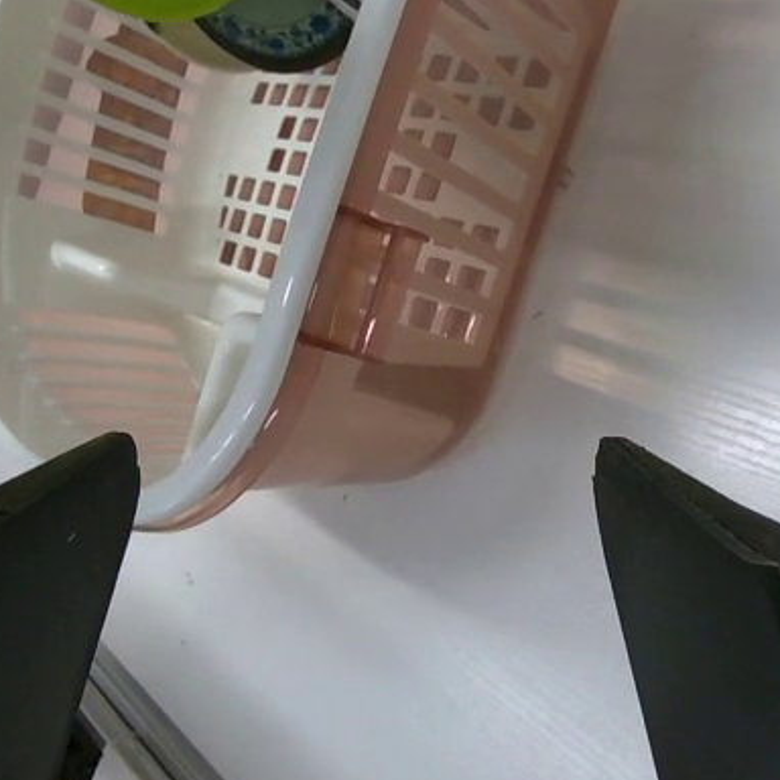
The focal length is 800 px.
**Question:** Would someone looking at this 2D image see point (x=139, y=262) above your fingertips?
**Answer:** yes

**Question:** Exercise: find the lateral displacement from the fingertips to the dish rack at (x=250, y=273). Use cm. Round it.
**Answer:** left 9

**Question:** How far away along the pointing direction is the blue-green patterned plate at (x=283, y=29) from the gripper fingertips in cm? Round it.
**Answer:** 34

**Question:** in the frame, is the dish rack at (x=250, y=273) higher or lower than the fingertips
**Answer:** higher

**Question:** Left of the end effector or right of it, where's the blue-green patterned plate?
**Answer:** left

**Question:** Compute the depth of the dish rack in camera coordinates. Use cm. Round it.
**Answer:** 51

